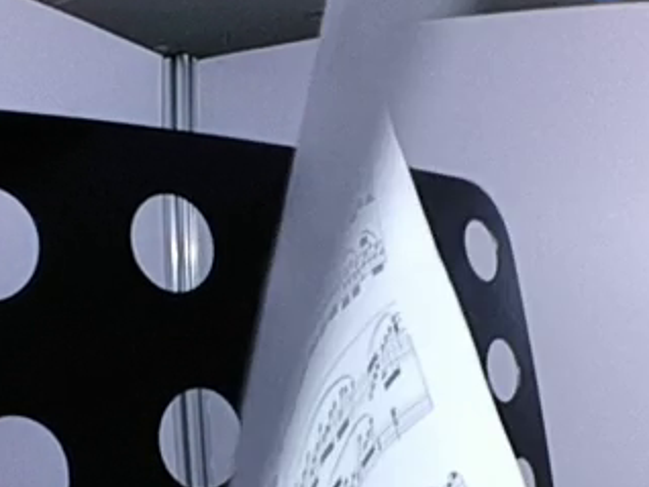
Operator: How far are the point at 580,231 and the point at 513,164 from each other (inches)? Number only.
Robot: 3.7
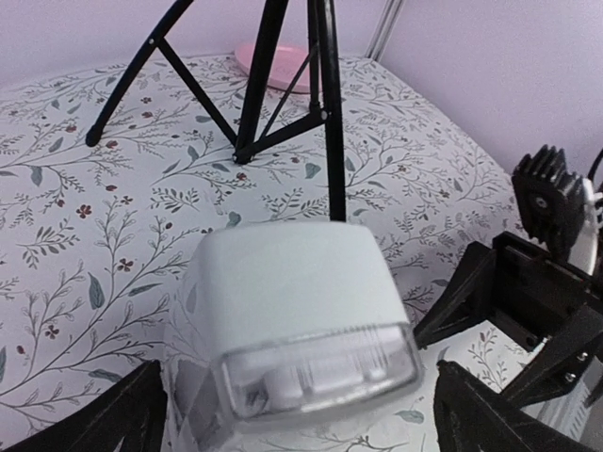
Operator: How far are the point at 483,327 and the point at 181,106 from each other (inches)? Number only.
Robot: 18.8
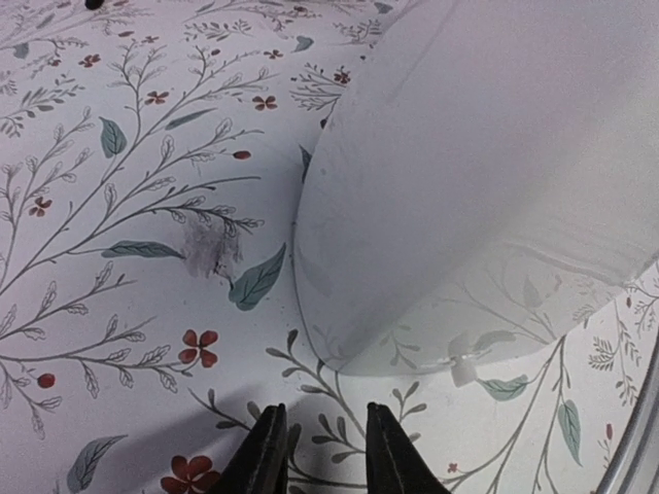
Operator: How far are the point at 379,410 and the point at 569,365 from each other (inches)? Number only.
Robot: 4.6
